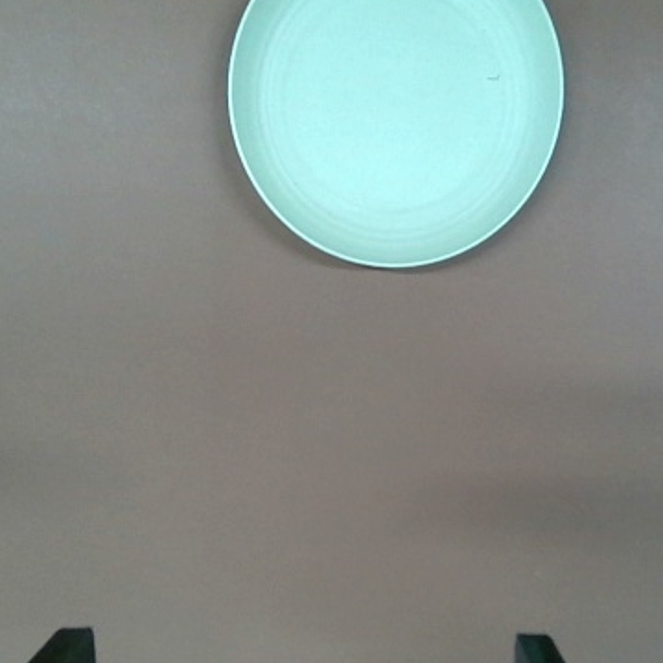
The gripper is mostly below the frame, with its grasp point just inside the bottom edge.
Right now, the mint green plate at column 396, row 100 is 16.8 inches from the gripper tips.
